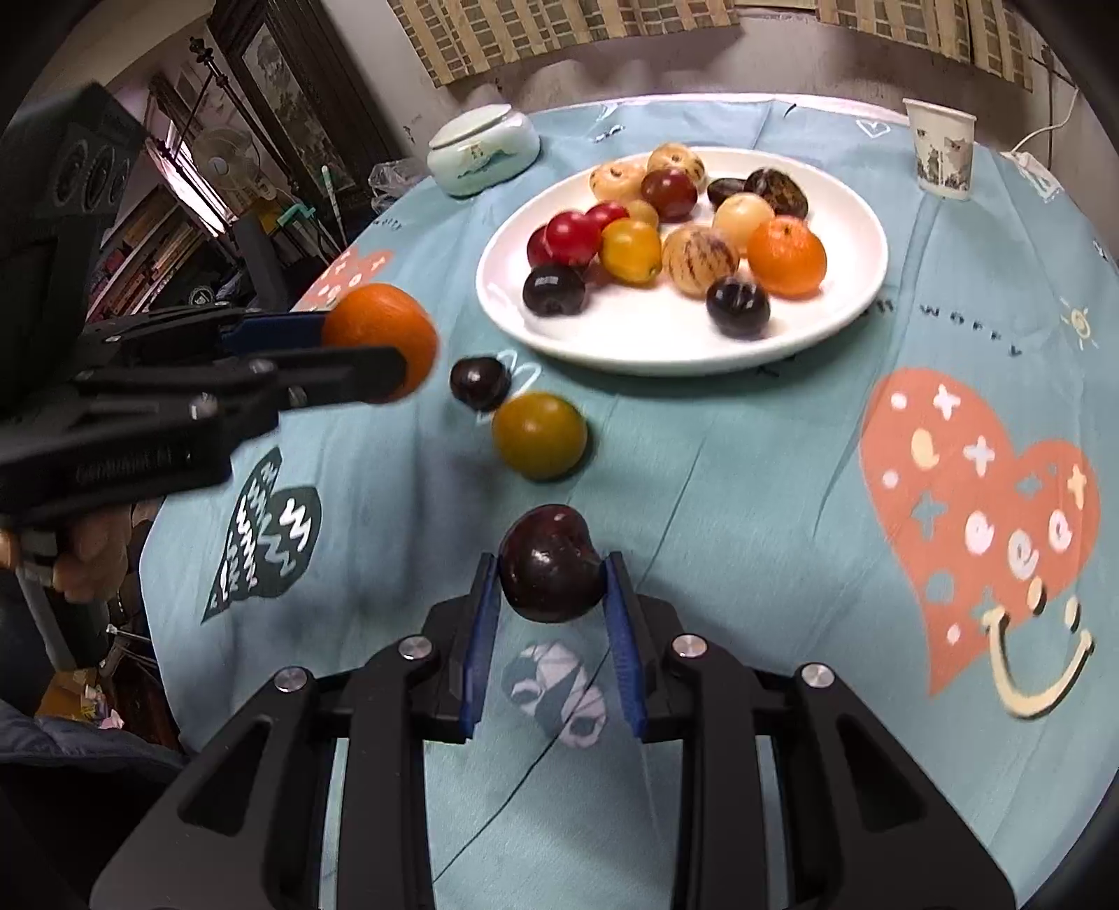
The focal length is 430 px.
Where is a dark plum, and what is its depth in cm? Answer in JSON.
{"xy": [551, 564], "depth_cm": 10.4}
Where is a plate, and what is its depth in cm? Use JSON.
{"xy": [850, 211], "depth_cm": 18.6}
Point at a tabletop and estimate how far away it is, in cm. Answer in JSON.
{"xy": [735, 449], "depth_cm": 16.9}
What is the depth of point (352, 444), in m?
0.26
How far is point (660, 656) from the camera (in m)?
0.08
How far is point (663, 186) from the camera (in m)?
0.24
